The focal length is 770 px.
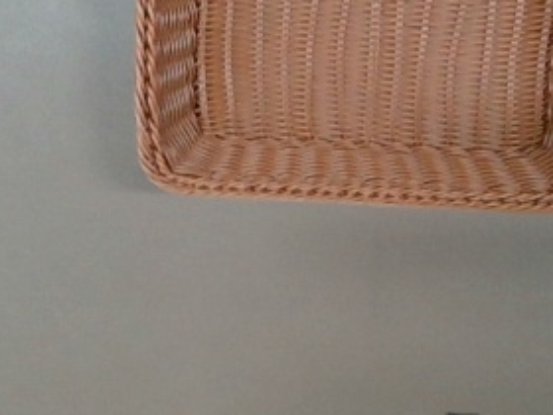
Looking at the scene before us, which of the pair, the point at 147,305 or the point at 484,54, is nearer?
the point at 484,54

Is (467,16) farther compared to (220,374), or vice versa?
(220,374)

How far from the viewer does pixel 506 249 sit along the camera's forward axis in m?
0.625

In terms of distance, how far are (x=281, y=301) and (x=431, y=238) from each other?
13.3 cm

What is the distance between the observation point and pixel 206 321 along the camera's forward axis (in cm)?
64.0

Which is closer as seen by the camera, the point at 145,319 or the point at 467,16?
the point at 467,16

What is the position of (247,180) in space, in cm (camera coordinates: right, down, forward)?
(-2.1, -2.0, 55.7)

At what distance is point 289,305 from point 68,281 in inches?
7.21

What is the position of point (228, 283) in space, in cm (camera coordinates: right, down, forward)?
(-4.0, 6.2, 63.3)

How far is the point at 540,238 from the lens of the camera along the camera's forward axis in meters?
0.623

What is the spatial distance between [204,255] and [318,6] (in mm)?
218

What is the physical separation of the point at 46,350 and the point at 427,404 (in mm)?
323

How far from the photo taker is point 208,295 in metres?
0.635

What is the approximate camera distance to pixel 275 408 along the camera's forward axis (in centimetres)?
65.6

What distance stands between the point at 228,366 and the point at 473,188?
0.820 ft

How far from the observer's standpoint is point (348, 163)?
588mm

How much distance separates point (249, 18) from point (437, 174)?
18.6 cm

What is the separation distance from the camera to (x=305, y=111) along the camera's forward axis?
0.600 metres

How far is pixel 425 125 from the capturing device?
60.3cm

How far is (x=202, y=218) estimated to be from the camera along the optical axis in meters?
0.621

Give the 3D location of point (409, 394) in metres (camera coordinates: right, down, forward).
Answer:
(0.112, 0.156, 0.652)
